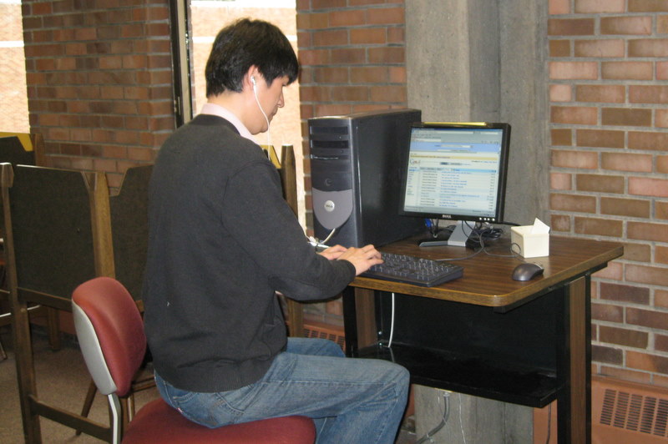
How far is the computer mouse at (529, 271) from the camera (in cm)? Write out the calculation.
Edge pixels: (512, 271), (543, 271)
Physical span ≈ 7.6 cm
Span in the image = 543 - 512 = 31 px
Focal length ≈ 840 px
Depth = focal length × physical span / span in the image = 840 × 7.6 / 31 = 205.9 cm
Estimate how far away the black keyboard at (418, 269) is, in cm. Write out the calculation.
Edge pixels: (362, 275), (463, 271)
Physical span ≈ 25.5 cm
Span in the image = √((463 - 362)² + (275 - 271)²) = 101 px
Depth = focal length × physical span / span in the image = 840 × 25.5 / 101 = 212.1 cm
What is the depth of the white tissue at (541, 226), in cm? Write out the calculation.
Edge pixels: (530, 229), (550, 229)
Physical span ≈ 5.3 cm
Span in the image = 550 - 530 = 20 px
Depth = focal length × physical span / span in the image = 840 × 5.3 / 20 = 222.6 cm
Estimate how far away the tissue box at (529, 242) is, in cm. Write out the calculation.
Edge pixels: (510, 242), (549, 242)
Physical span ≈ 10.3 cm
Span in the image = 549 - 510 = 39 px
Depth = focal length × physical span / span in the image = 840 × 10.3 / 39 = 221.8 cm
